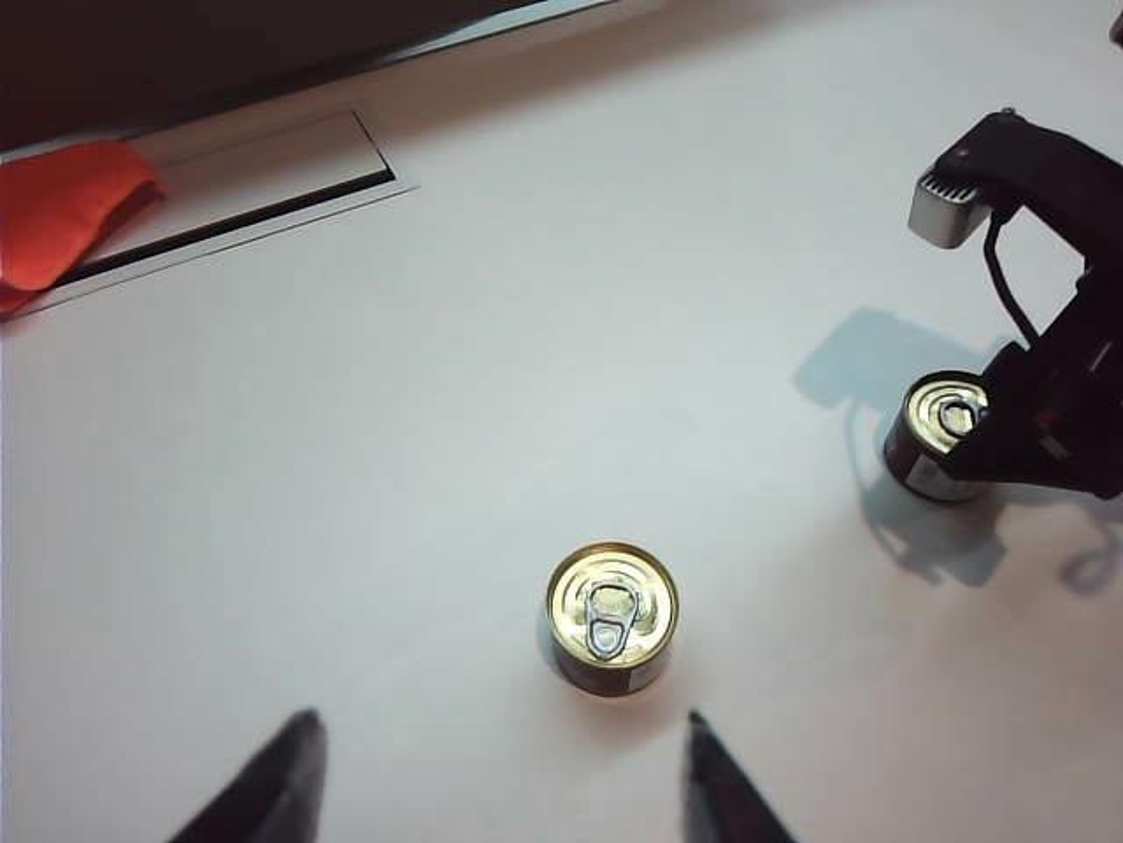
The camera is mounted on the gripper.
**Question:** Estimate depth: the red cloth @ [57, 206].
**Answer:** approximately 50.0 cm

